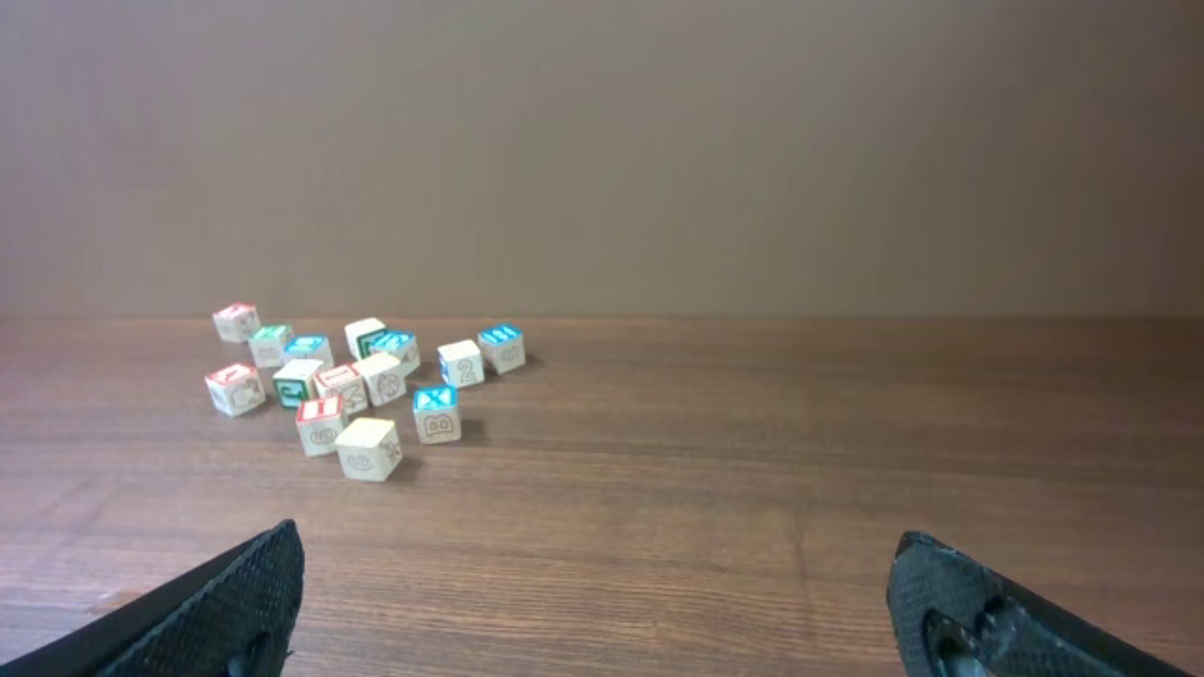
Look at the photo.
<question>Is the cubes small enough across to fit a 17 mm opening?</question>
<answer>No</answer>
